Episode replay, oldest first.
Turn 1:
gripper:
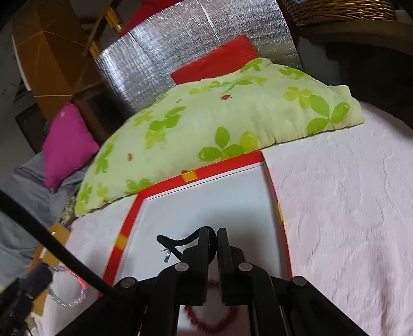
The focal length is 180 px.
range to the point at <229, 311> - 134 mm
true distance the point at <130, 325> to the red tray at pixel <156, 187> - 319 mm
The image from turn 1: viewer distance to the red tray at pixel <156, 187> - 353 mm
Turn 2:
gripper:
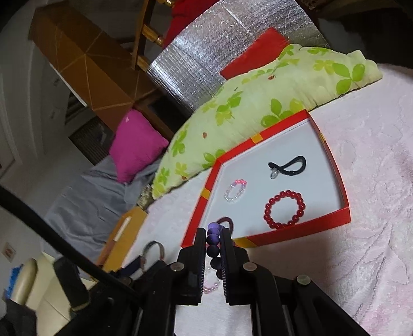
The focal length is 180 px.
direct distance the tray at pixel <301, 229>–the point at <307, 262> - 38 mm
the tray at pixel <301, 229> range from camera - 162 mm
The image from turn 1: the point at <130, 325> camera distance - 43 mm
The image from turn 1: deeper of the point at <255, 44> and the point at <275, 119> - the point at <255, 44>
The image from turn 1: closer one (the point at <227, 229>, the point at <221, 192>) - the point at <227, 229>
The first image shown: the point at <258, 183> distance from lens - 261 mm
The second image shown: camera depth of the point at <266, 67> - 596 mm
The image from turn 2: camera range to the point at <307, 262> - 145 mm
